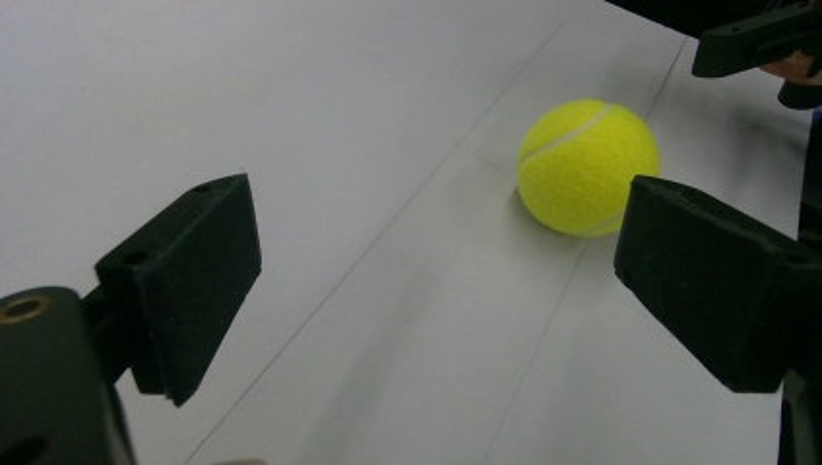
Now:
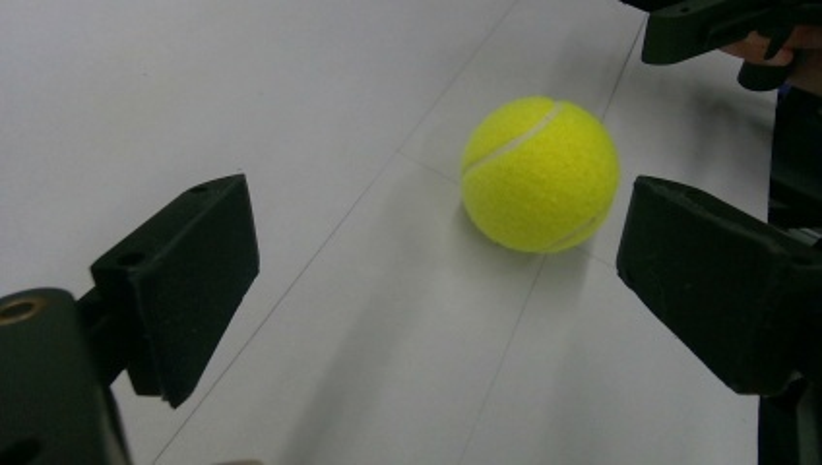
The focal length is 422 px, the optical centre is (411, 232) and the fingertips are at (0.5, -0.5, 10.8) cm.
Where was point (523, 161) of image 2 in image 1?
[577, 150]
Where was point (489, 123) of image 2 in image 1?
[546, 119]
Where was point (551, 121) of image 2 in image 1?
[602, 118]
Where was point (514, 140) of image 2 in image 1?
[570, 132]
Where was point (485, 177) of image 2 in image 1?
[542, 164]
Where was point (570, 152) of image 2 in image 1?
[619, 144]
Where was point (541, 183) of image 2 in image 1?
[593, 169]
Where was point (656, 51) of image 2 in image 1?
[706, 65]
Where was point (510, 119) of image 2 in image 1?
[566, 115]
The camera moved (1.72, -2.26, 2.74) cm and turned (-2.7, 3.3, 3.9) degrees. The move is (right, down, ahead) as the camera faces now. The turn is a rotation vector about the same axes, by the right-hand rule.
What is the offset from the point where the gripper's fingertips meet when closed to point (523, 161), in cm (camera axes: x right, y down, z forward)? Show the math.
Match in image 1: (577, 150)
Lens distortion: small
With the camera's turn undone = (577, 150) rotated by (2.7, -3.3, -3.9) degrees = (545, 121)
Shift in y = 121 - 161 = -40 px
Pixels from centre = 121 - 232 = -111 px
Depth = (focal length * move down - pixels from centre * move ahead) / shift = (422 * (-2.26) - (-111) * 2.74) / (-40) = (-953.72 - (-304.14)) / (-40) = -649.58 / (-40) = 16.2 cm
Right of the camera = (x - centre x) * depth / focal length = (523 - 411) * 16.2 / 422 = 4.3 cm
Down from the camera = (y - centre y) * depth / focal length = (161 - 232) * 16.2 / 422 = -2.7 cm
Offset = (right, down, depth) - fingertips = (4.3, -2.7, 16.2) - (0.5, -0.5, 10.8) = (3.8, -2.2, 5.4) cm
Between the fingers? no
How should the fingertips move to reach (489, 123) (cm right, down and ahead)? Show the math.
Match in image 1: (546, 119)
Lens distortion: small
With the camera's turn undone = (546, 119) rotated by (2.7, -3.3, -3.9) degrees = (513, 91)
Shift in y = 91 - 123 = -32 px
Pixels from centre = 91 - 232 = -141 px
Depth = (focal length * move down - pixels from centre * move ahead) / shift = (422 * (-2.26) - (-141) * 2.74) / (-32) = (-953.72 - (-386.34)) / (-32) = -567.38 / (-32) = 17.7 cm
Right of the camera = (x - centre x) * depth / focal length = (489 - 411) * 17.7 / 422 = 3.3 cm
Down from the camera = (y - centre y) * depth / focal length = (123 - 232) * 17.7 / 422 = -4.6 cm
Offset = (right, down, depth) - fingertips = (3.3, -4.6, 17.7) - (0.5, -0.5, 10.8) = (2.8, -4.1, 6.9) cm
Between the fingers? no
